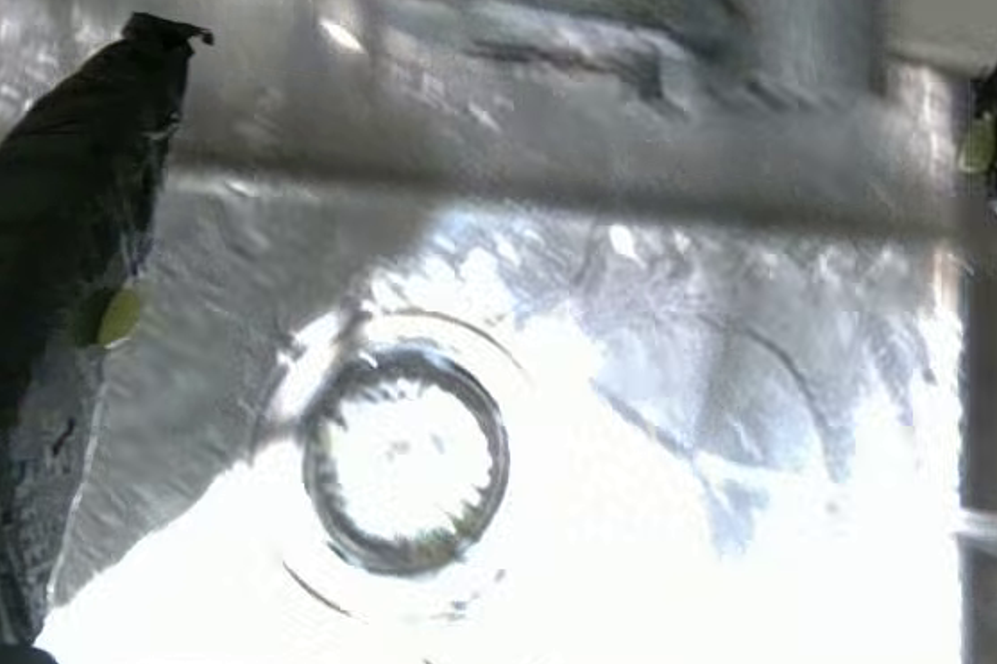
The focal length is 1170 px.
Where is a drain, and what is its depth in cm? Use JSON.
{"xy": [403, 419], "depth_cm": 44.2}
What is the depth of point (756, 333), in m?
0.475
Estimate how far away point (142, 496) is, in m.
0.418
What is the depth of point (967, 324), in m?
0.483
